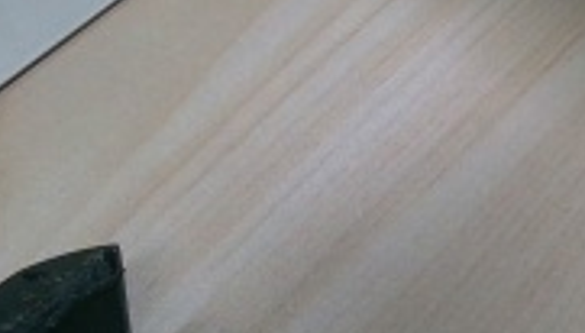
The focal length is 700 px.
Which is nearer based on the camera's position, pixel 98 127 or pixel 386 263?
pixel 386 263

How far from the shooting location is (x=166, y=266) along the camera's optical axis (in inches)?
4.31

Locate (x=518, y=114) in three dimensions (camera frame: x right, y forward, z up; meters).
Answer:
(0.038, 0.114, 0.009)

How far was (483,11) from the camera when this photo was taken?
0.127 metres

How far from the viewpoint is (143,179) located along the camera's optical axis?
0.118 m

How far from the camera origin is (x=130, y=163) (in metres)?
0.120

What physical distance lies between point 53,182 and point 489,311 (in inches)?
2.84

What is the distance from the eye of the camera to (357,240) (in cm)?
10.7

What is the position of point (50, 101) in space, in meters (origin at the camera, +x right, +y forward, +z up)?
(-0.040, 0.129, 0.011)

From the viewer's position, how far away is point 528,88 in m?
0.117

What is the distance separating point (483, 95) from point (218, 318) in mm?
57

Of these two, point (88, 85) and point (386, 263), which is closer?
point (386, 263)

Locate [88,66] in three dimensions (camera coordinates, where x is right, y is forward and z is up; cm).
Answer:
(-3.5, 13.2, 1.7)

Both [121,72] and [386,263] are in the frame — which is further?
[121,72]

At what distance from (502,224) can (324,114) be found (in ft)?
0.116

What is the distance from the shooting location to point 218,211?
0.113 meters

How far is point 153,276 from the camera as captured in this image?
109 mm

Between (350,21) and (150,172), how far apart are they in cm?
4.5

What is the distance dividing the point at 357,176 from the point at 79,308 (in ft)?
0.167

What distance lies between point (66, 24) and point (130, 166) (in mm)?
33

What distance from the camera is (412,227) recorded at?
0.350 feet
